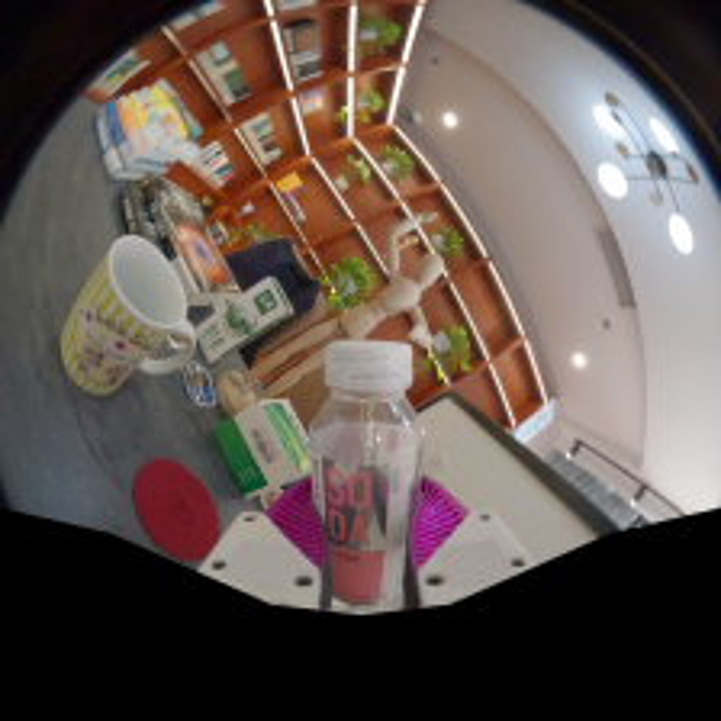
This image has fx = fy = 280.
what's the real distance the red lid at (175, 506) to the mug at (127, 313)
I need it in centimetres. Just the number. 14.9
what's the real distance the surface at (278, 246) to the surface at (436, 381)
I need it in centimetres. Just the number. 183.8
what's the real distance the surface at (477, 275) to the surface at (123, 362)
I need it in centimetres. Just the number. 258.2
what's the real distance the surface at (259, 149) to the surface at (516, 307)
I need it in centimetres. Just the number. 264.5
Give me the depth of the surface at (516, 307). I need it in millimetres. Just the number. 2321
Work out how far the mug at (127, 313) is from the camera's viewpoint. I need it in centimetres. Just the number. 10.9
